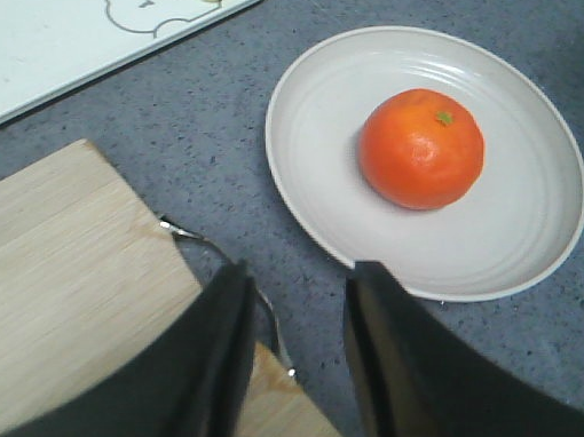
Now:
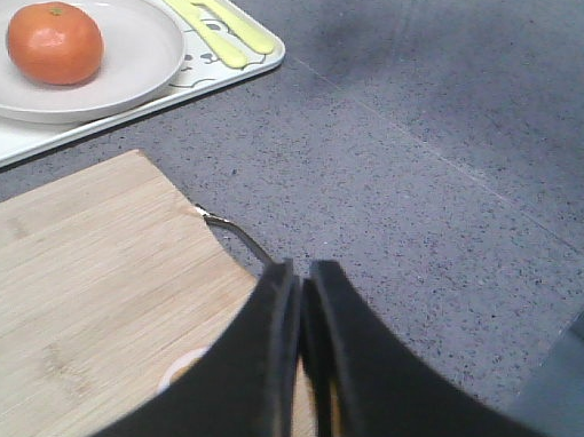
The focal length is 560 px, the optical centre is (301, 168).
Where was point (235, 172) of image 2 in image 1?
[214, 159]
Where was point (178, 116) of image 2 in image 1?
[138, 76]
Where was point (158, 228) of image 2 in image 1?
[115, 259]
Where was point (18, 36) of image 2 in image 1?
out of view
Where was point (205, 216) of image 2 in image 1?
[176, 235]
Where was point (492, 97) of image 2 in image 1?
[534, 33]
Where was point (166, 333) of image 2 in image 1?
hidden
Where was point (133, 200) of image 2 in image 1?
[81, 218]
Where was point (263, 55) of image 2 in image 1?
out of view
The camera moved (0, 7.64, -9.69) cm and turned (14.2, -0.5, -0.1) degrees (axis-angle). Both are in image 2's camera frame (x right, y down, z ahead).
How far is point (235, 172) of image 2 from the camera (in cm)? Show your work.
Match in image 1: (214, 159)
Lens distortion: small
Without the rotation = (214, 159) rotated by (-14.2, 0.5, 0.1) degrees = (217, 300)
Disparity in y = 300 - 172 = 128 px
Pixels from centre = 300 - 168 = 132 px
Depth = (focal length * move down - pixels from centre * move ahead) / disparity = (560 * 7.64 - 132 * (-9.69)) / 128 = (4278.4 - (-1279.08)) / 128 = 5557.48 / 128 = 43.4 cm
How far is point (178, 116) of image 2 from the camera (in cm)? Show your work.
Match in image 1: (138, 76)
Lens distortion: small
Without the rotation = (138, 76) rotated by (-14.2, 0.5, 0.1) degrees = (145, 215)
Disparity in y = 215 - 116 = 99 px
Pixels from centre = 215 - 168 = 47 px
Depth = (focal length * move down - pixels from centre * move ahead) / disparity = (560 * 7.64 - 47 * (-9.69)) / 99 = (4278.4 - (-455.43)) / 99 = 4733.83 / 99 = 47.8 cm
